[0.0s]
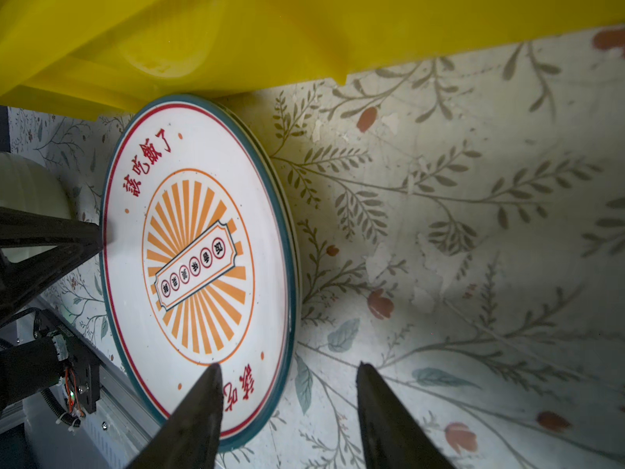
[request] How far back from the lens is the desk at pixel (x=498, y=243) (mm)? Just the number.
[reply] 102
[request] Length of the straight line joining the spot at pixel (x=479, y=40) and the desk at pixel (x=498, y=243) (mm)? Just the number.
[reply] 67
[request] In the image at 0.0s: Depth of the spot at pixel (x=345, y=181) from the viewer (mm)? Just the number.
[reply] 128
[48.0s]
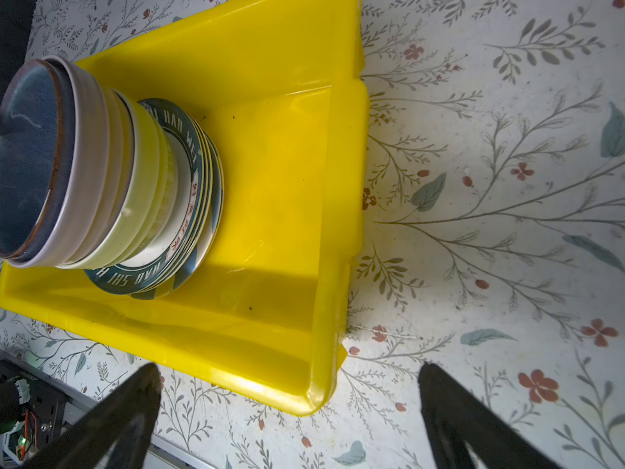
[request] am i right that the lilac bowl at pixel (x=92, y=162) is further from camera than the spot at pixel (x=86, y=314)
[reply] Nope
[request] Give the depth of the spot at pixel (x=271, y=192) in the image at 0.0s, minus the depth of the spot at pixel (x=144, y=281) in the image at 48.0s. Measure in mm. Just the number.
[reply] -131
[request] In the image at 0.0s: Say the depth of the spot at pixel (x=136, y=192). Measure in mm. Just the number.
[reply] 191
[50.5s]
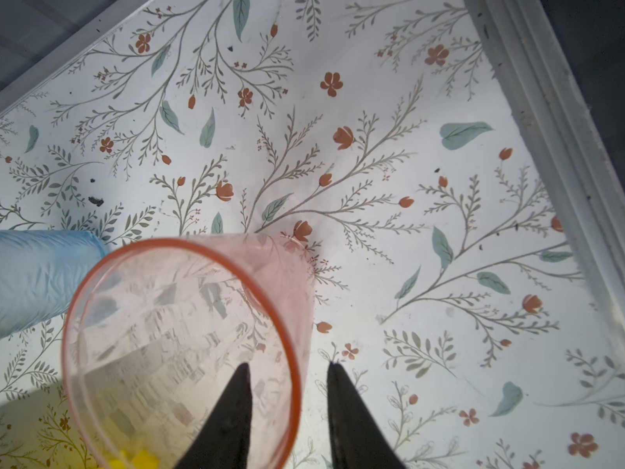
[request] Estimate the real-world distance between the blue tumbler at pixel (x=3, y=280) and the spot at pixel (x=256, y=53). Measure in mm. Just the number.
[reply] 232
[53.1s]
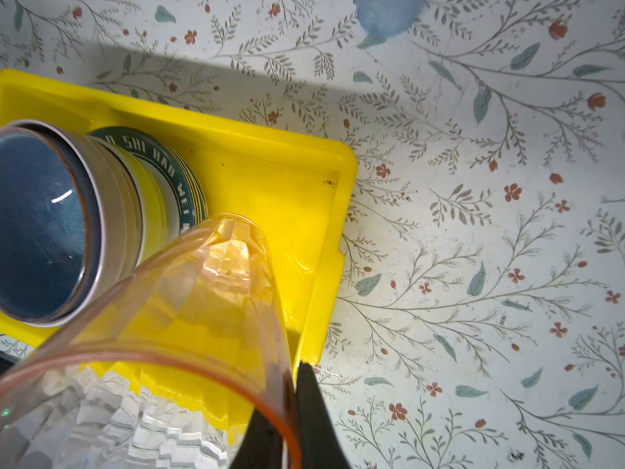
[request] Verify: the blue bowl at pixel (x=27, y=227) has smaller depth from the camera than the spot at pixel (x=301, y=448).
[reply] Nope
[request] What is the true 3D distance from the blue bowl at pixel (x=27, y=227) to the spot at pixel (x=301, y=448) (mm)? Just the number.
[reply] 304
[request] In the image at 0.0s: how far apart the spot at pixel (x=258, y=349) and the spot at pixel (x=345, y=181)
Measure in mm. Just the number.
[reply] 95
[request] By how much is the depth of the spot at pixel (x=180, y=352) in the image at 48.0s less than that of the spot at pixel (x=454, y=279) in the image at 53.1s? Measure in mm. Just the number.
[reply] 129
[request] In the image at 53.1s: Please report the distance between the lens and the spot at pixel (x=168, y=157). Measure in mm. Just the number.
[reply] 265
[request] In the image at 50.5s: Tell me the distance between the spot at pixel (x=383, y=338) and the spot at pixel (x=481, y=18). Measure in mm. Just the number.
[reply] 224
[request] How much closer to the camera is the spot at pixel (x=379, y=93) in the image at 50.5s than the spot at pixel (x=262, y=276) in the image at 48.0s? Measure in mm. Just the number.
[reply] 55
